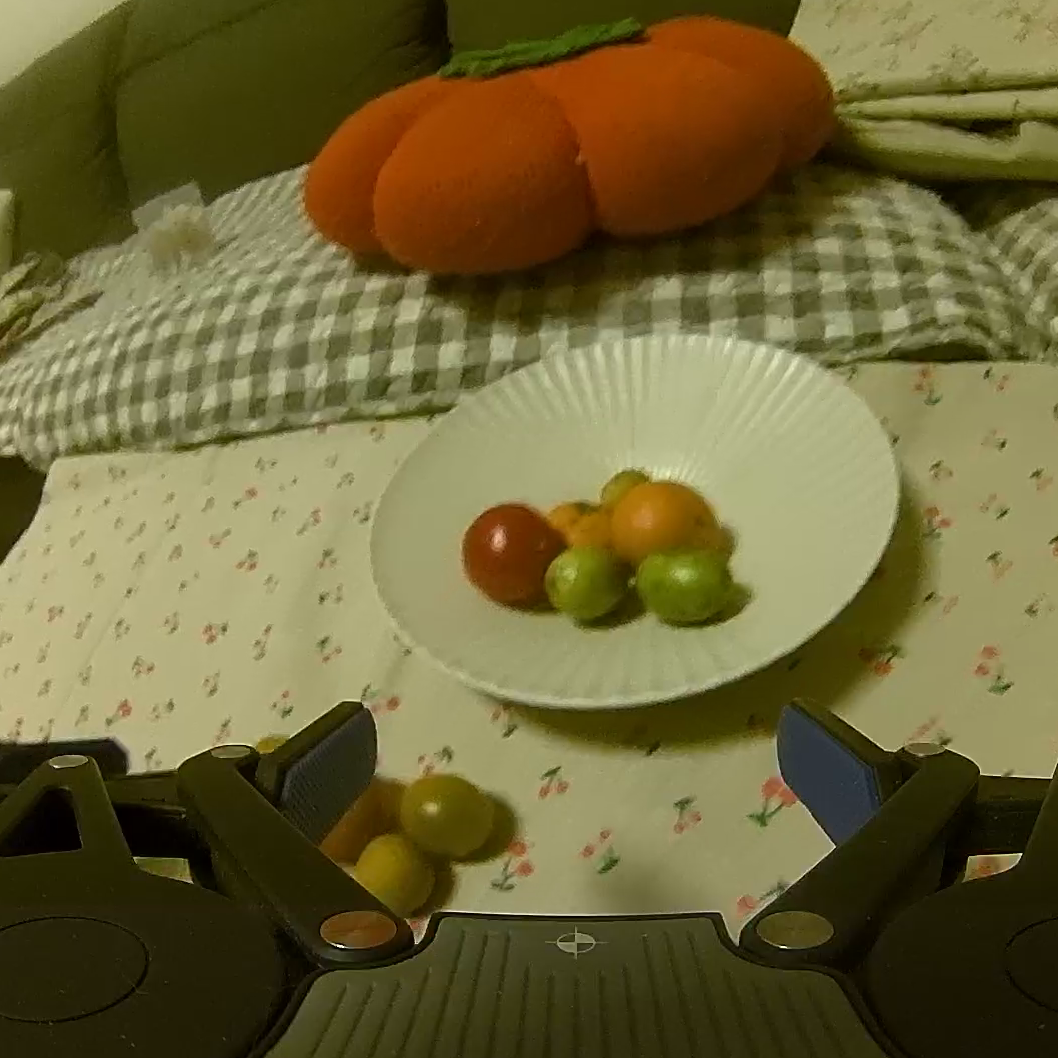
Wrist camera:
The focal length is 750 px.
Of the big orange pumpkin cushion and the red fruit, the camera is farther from the big orange pumpkin cushion.
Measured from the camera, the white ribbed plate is 13 inches away.
